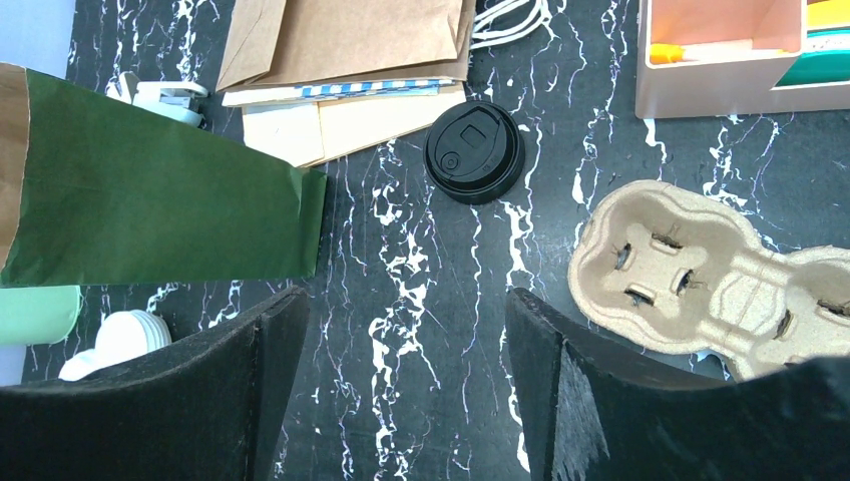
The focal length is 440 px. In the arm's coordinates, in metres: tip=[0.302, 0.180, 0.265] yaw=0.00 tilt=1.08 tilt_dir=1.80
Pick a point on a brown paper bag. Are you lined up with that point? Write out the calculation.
Brown paper bag: at (299, 40)
Spot straight below the gripper: (527, 307)
Gap right in the image ≈ -0.218 m
Gap up in the image ≈ 0.285 m
Image right, in the arm's axes = (cos(yaw), sin(yaw)) = (cos(0.00), sin(0.00)) = (1.000, 0.000)
Image up, in the arm's axes = (-sin(yaw), cos(yaw)) = (0.000, 1.000)
Move = gap right * image right + gap up * image up = -0.218 * (1.000, 0.000) + 0.285 * (0.000, 1.000) = (-0.218, 0.285) m
Target = tip + move = (0.302, 0.180) + (-0.218, 0.285) = (0.084, 0.465) m
Length of the move = sqrt((-0.218)^2 + 0.285^2) = 0.359 m
Lined up (within 0.02 m)? 0.359 >= 0.02, so no
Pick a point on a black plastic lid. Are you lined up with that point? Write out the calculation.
Black plastic lid: at (473, 142)
Spot straight below the gripper: (527, 307)
Gap right in the image ≈ -0.032 m
Gap up in the image ≈ 0.140 m
Image right, in the arm's axes = (cos(yaw), sin(yaw)) = (cos(0.00), sin(0.00)) = (1.000, 0.000)
Image up, in the arm's axes = (-sin(yaw), cos(yaw)) = (0.000, 1.000)
Move = gap right * image right + gap up * image up = -0.032 * (1.000, 0.000) + 0.140 * (0.000, 1.000) = (-0.032, 0.140) m
Target = tip + move = (0.302, 0.180) + (-0.032, 0.140) = (0.270, 0.320) m
Length of the move = sqrt((-0.032)^2 + 0.140^2) = 0.144 m
Lined up (within 0.02 m)? 0.144 >= 0.02, so no
